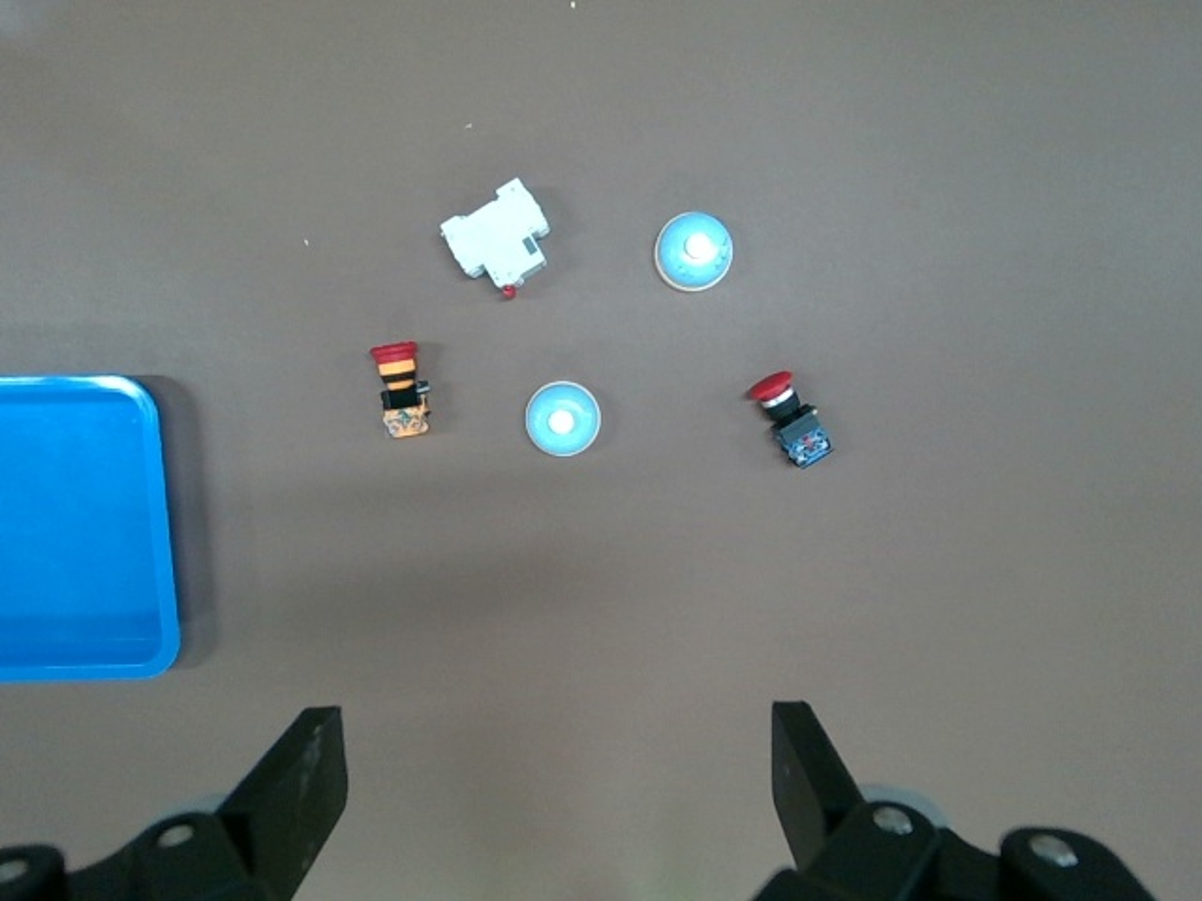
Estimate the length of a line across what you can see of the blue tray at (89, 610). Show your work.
Real size ≈ 26.3 cm
Edges: (90, 376), (90, 678)
Size in pixels = 678 - 376 = 302 px
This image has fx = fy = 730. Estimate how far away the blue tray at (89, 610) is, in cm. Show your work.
Distance from the camera = focal length * real size / size in pixels = 730 * 26.3 / 302 = 63.6 cm
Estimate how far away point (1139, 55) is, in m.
0.592
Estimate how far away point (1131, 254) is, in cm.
61.3
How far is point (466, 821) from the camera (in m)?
0.680
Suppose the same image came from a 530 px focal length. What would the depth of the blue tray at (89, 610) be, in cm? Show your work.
Distance from the camera = focal length * real size / size in pixels = 530 * 26.3 / 302 = 46.2 cm
